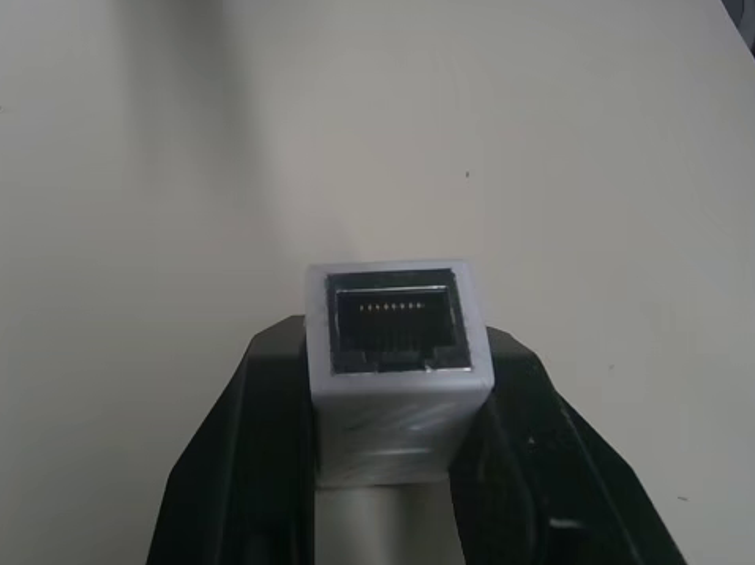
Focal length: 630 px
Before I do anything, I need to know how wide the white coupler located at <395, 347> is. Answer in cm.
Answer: 2.1 centimetres
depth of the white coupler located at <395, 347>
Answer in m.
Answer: 0.071 metres
